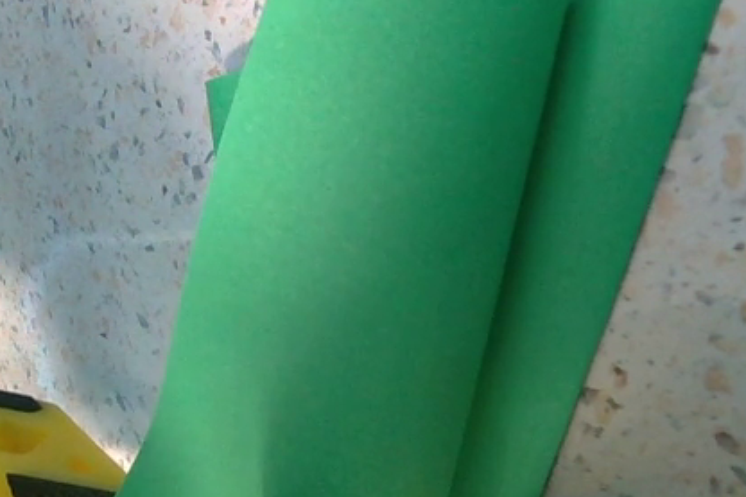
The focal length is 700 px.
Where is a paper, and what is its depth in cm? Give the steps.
Location: (411, 257)
Opposite edges: (203, 217), (590, 354)
Apparent size = √((590 - 203)² + (354 - 217)²) = 411 px
Real size ≈ 4.6 cm
Distance = focal length · real size / apparent size = 700 · 4.6 / 411 = 7.8 cm
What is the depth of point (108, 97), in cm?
13.9
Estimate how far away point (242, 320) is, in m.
0.081
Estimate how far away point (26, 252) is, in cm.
18.3
